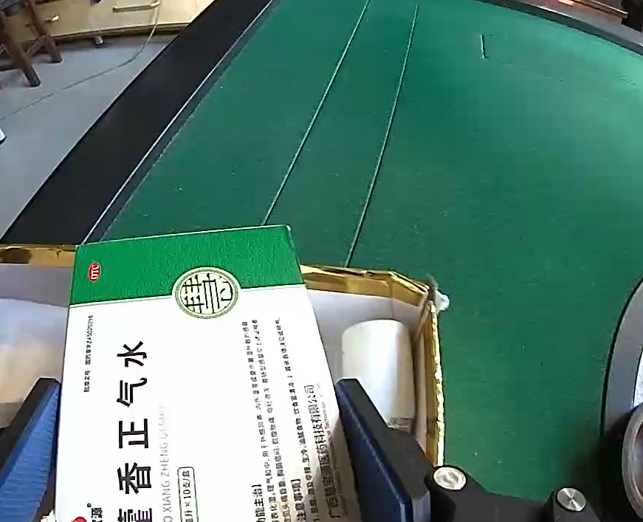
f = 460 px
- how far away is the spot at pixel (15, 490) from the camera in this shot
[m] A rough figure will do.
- Approximately 0.06 metres.
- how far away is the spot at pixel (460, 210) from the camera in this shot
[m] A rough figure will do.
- Approximately 0.24 metres.
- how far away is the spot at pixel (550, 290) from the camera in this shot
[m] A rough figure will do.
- Approximately 0.21 metres.
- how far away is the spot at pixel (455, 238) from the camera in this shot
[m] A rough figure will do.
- Approximately 0.23 metres.
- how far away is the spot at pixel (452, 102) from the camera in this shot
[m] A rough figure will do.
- Approximately 0.29 metres.
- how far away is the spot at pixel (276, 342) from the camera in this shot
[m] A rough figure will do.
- Approximately 0.11 metres.
